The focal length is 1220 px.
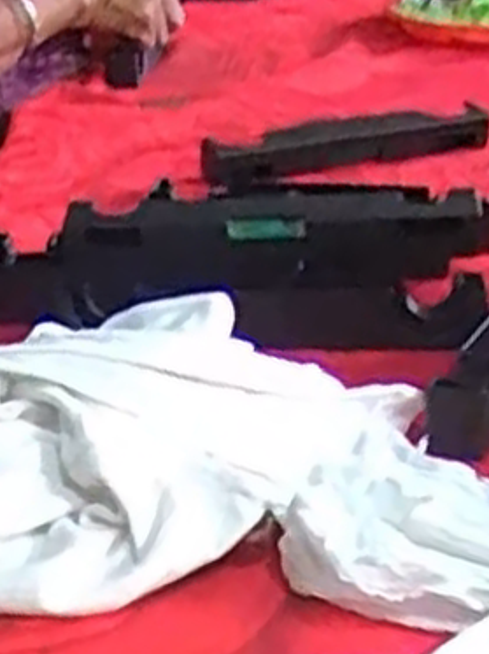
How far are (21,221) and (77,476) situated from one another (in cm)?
37.4

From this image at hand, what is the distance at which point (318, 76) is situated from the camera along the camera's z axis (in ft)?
3.237

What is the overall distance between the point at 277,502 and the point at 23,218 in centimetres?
39.5

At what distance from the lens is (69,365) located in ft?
1.422

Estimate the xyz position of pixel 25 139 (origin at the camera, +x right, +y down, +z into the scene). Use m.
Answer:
(-0.155, -0.131, 0.877)

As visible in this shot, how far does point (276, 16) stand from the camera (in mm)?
1267

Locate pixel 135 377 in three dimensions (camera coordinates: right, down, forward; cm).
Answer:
(-3.9, 1.8, 43.6)

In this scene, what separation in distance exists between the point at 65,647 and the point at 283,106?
634 mm

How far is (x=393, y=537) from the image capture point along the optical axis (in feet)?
1.231

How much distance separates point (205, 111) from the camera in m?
0.902

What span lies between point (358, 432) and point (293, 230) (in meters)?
0.166

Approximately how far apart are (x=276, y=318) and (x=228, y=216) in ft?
0.200

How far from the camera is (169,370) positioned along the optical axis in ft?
1.453

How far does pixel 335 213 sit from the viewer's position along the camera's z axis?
0.606 m

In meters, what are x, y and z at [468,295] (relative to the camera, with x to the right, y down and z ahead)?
(0.099, -0.013, 0.558)

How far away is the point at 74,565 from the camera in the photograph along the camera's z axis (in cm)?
38.7

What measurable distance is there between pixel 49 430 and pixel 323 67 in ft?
2.037

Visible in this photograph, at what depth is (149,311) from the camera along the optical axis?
0.471 meters
